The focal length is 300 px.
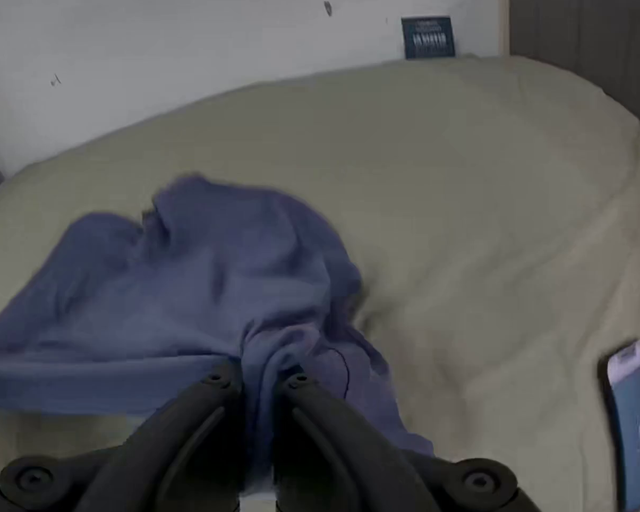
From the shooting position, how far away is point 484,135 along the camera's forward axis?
40.0 cm

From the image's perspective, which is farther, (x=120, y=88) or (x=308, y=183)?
(x=120, y=88)

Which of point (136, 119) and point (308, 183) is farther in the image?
point (136, 119)

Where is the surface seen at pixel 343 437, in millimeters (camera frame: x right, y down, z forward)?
(8, 45, 67)

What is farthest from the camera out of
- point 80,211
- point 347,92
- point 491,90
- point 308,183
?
point 347,92

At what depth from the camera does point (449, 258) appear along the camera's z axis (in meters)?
0.273

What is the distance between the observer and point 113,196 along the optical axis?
452mm

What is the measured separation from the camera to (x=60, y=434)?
0.168m

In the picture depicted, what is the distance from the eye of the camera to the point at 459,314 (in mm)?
236

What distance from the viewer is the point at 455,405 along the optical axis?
190 mm

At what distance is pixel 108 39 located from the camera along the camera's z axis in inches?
24.33

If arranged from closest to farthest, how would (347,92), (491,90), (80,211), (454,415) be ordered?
(454,415) → (80,211) → (491,90) → (347,92)

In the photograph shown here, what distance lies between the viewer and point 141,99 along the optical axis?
796 millimetres

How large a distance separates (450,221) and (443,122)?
0.237 metres

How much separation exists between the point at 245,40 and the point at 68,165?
67.8 cm

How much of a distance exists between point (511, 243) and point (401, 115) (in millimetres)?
319

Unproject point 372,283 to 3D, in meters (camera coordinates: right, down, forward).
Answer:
(0.047, 0.025, 0.268)

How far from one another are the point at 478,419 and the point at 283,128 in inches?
20.42

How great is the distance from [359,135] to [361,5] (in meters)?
0.597

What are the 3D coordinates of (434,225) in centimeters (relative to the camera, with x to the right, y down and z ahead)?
(12.0, -3.0, 30.3)

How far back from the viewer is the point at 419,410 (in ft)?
0.632

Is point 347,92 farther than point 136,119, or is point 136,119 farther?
point 136,119

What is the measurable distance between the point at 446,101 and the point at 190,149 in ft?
1.673
